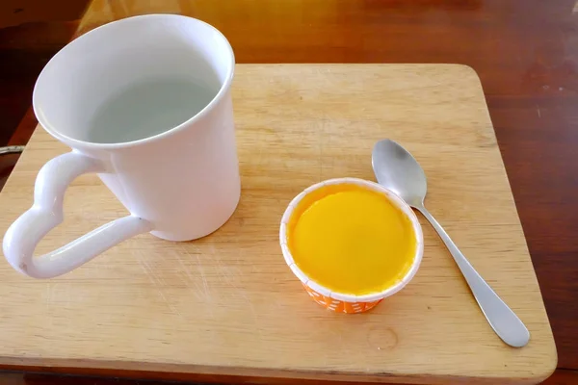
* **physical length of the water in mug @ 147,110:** 7.0 cm
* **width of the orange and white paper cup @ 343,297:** 6.5 cm
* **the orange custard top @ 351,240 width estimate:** 6.1 cm
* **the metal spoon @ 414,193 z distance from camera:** 39.9 cm
